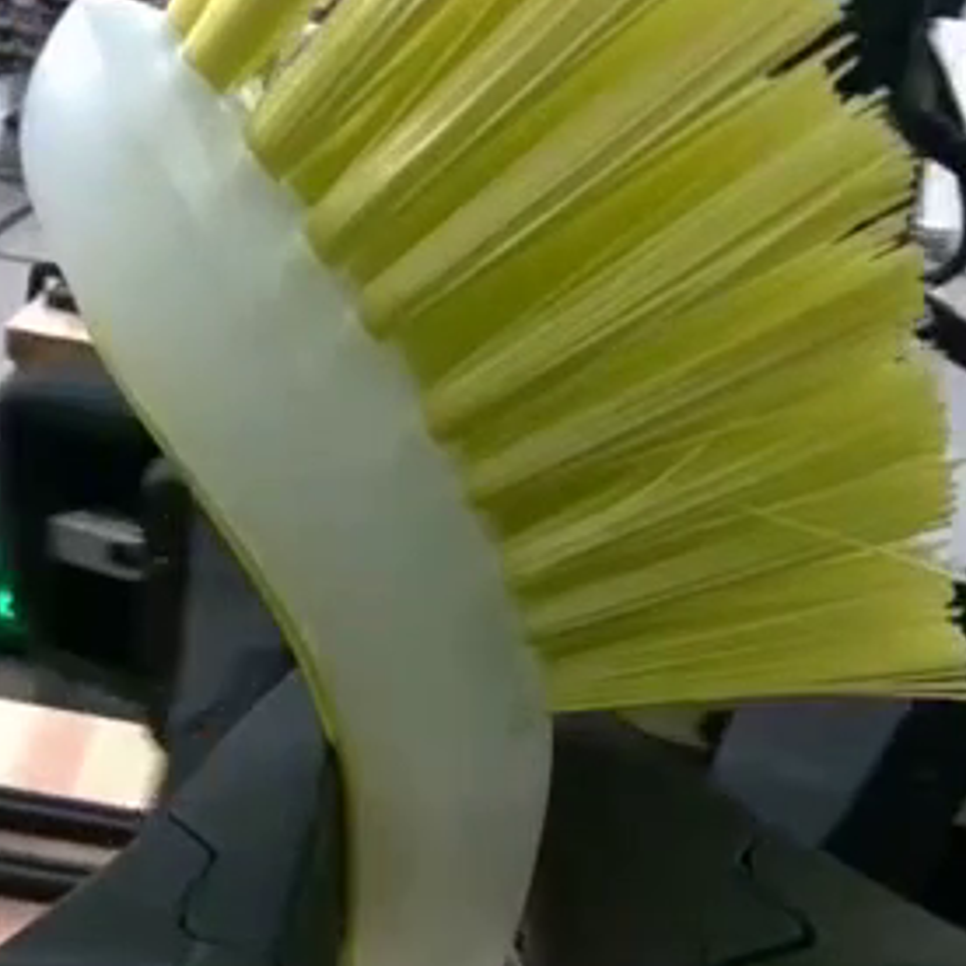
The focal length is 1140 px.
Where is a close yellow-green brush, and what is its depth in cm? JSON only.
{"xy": [495, 278], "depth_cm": 8.3}
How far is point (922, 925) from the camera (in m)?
0.06
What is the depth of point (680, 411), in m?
0.08
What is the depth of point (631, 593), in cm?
8.7
